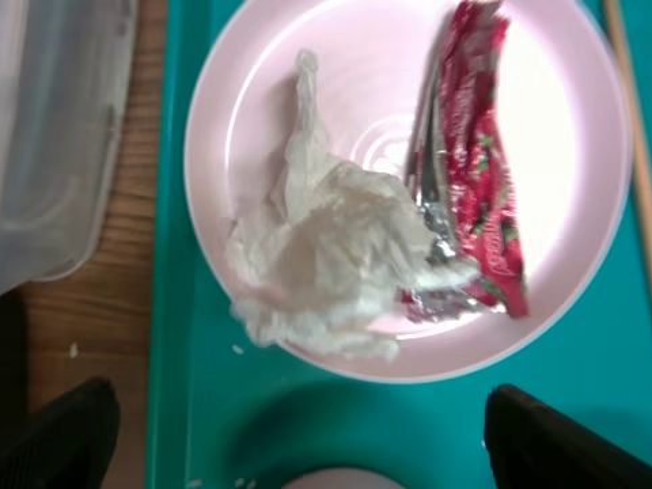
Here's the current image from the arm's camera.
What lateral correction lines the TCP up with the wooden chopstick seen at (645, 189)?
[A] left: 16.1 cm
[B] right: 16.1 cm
B

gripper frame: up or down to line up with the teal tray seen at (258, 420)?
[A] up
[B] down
B

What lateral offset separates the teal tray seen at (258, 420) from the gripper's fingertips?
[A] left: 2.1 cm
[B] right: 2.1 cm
A

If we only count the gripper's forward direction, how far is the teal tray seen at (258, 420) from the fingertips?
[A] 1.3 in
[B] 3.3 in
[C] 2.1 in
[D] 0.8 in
B

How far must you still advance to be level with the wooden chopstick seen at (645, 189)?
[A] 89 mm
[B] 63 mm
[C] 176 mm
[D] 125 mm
D

